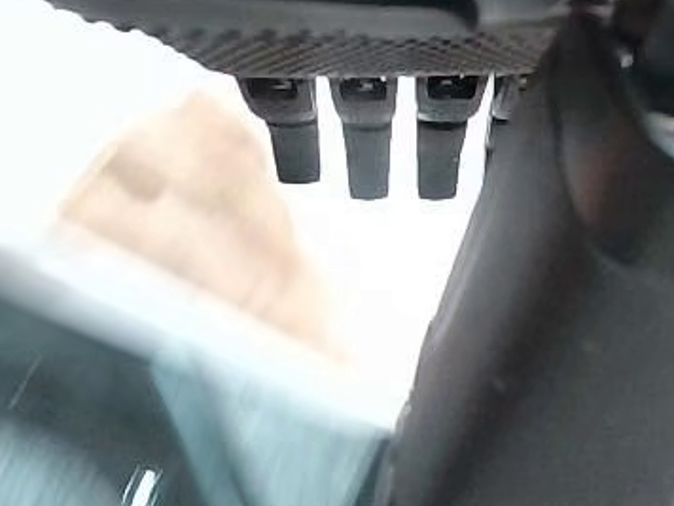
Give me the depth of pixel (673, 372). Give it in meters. Roughly 0.061 m
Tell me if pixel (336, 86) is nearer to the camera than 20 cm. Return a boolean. True
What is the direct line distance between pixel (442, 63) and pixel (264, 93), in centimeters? Roughly 5.5 cm
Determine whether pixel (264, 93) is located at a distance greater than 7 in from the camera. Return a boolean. False
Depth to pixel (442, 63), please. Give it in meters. Roughly 0.074 m
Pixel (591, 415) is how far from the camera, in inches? Roughly 2.7 in
